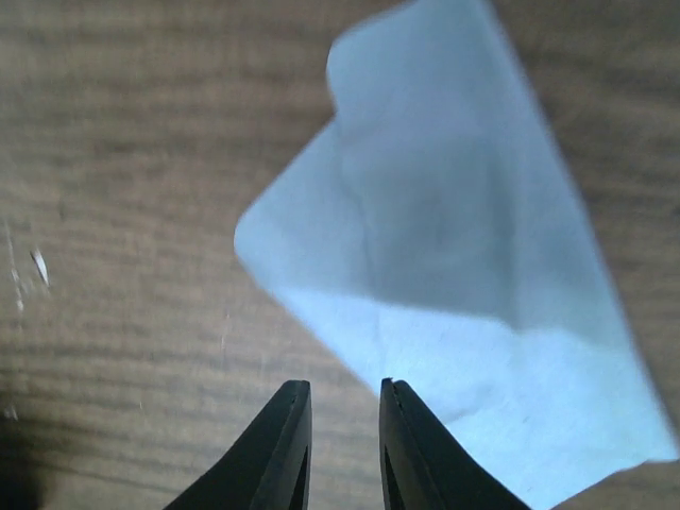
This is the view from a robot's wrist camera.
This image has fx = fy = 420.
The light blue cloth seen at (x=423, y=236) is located 0.050 m from the end effector's fingertips.
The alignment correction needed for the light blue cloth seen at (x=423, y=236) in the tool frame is 0.022 m to the right and 0.027 m up.
